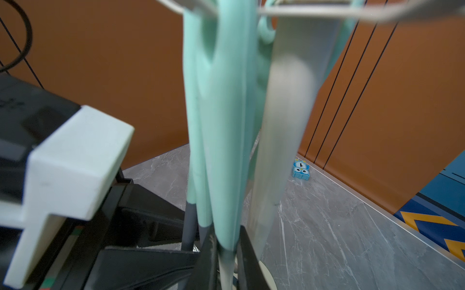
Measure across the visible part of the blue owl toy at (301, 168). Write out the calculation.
Physical size ≈ 6.2 cm
Edge pixels: (300, 178), (302, 160)
Size in the image = √((302 − 300)² + (178 − 160)²) = 18 px
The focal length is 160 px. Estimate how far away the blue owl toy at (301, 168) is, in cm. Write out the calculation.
Depth = focal length × physical size / size in the image = 160 × 6.2 / 18 = 55.1 cm
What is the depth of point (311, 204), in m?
0.454
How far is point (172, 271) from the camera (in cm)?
10.4
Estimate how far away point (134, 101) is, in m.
0.502
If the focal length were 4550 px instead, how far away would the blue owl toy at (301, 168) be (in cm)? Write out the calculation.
Depth = focal length × physical size / size in the image = 4550 × 6.2 / 18 = 1567.2 cm
